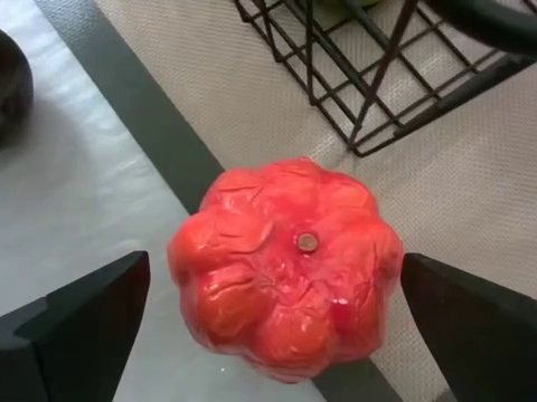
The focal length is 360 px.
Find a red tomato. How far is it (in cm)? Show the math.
Pixel: (284, 255)
Edges: (185, 221), (385, 310)
Size in pixels = sqrt((385 - 185)^2 + (310 - 221)^2) = 219 px
Physical size: about 6.4 cm
Depth = focal length * physical size / size in pixels = 360 * 6.4 / 219 = 10.5 cm
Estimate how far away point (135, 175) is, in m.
0.17
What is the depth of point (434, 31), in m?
0.18
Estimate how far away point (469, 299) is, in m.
0.08
